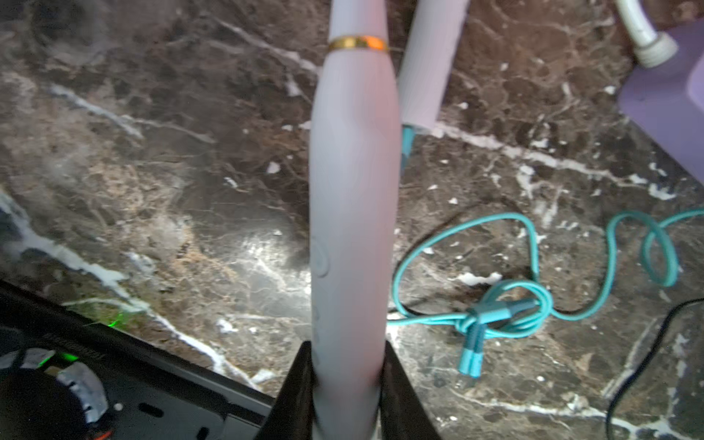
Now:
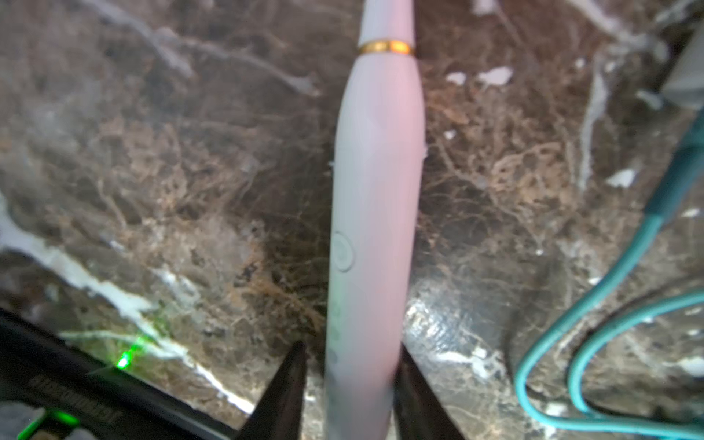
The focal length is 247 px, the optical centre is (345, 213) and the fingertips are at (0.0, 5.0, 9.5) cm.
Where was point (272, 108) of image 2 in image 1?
[188, 151]
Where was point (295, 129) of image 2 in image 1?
[203, 161]
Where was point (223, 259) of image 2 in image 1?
[168, 241]
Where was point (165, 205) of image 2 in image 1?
[130, 211]
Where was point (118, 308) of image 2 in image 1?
[102, 281]
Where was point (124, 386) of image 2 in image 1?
[107, 336]
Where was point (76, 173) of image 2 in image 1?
[74, 197]
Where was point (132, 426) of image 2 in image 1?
[114, 361]
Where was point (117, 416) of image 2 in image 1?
[103, 356]
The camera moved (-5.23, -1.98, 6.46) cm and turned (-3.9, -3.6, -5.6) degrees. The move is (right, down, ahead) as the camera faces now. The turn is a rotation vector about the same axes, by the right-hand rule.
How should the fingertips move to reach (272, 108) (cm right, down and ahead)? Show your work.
In image 1: (188, 151)
Lens distortion: small
Without the rotation = (188, 151) rotated by (3.9, 3.6, 5.6) degrees = (213, 121)
Shift in x = 213 - 272 = -59 px
Pixels from centre = 213 - 345 = -132 px
Depth = (focal length × move right - pixels from centre × move ahead) / shift = (247 × (-5.23) - (-132) × 6.46) / (-59) = (-1291.81 - (-852.72)) / (-59) = -439.09 / (-59) = 7.4 cm
Right of the camera ≈ -2.2 cm
Down from the camera ≈ -3.0 cm
From the fingertips = (right, down, depth) - fingertips = (-2.2, -3.0, 7.4) - (0.0, 5.0, 9.5) = (-2.2, -8.0, -2.1) cm
Would closing now pinch that exact spot? no
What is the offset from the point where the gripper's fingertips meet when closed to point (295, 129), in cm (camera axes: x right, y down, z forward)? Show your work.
In image 1: (203, 161)
Lens distortion: small
Without the rotation = (203, 161) rotated by (3.9, 3.6, 5.6) degrees = (227, 132)
Shift in x = 227 - 295 = -68 px
Pixels from centre = 227 - 345 = -118 px
Depth = (focal length × move right - pixels from centre × move ahead) / shift = (247 × (-5.23) - (-118) × 6.46) / (-68) = (-1291.81 - (-762.28)) / (-68) = -529.53 / (-68) = 7.8 cm
Right of the camera = (x - centre x) × depth / focal length = (295 - 345) × 7.8 / 247 = -1.6 cm
Down from the camera = (y - centre y) × depth / focal length = (129 - 213) × 7.8 / 247 = -2.7 cm
From the fingertips = (right, down, depth) - fingertips = (-1.6, -2.7, 7.8) - (0.0, 5.0, 9.5) = (-1.6, -7.7, -1.7) cm
Would closing now pinch that exact spot? no
